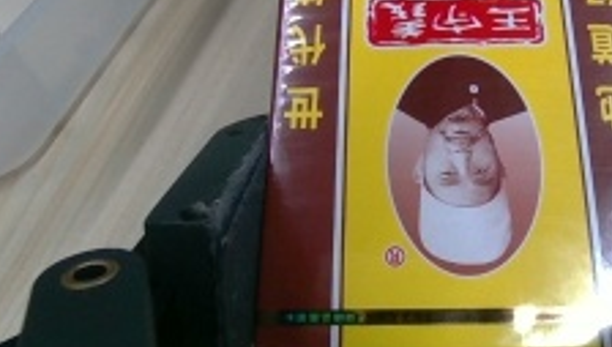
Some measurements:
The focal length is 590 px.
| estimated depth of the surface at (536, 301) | 77 mm |
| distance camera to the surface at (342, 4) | 93 mm |
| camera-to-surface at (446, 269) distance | 80 mm |
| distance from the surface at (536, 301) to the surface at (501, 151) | 21 mm |
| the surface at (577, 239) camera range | 78 mm |
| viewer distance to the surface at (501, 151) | 83 mm |
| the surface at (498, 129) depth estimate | 84 mm |
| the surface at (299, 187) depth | 86 mm |
